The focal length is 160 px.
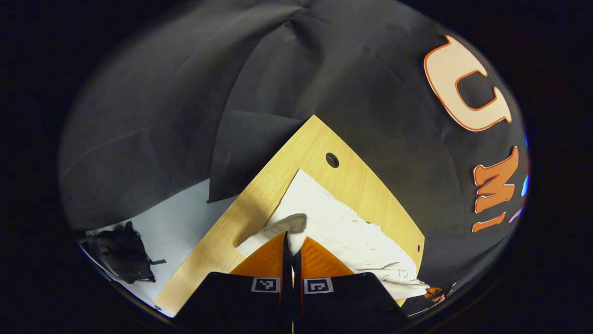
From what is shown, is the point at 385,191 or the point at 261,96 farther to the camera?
the point at 385,191

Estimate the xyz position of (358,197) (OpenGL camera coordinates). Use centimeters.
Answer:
(20.2, -11.0, -46.9)

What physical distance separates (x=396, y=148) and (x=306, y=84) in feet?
1.28

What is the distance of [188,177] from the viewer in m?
0.66

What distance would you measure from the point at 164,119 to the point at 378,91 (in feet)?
1.95

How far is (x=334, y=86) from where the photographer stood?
1.339ft

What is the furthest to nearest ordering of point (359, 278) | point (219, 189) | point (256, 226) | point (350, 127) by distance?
point (219, 189)
point (350, 127)
point (256, 226)
point (359, 278)

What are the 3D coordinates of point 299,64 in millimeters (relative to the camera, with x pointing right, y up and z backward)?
(12, 313, -338)

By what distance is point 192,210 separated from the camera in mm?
728

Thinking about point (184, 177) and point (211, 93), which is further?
point (184, 177)

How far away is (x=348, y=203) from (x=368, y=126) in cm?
29.9

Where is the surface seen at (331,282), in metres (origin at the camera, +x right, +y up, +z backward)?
(0.019, -0.067, -0.059)

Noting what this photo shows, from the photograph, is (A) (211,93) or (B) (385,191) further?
(B) (385,191)

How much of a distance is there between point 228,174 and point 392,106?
693mm

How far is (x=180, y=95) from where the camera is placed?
0.859ft

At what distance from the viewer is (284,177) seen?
0.36 m

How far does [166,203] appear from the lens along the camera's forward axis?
643mm

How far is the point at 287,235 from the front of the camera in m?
0.12

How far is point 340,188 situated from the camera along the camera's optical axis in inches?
17.48

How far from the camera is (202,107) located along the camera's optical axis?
1.149 ft

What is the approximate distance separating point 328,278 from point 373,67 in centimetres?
48.2

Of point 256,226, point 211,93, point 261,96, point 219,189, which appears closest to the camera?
point 256,226

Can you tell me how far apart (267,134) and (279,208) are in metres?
0.36
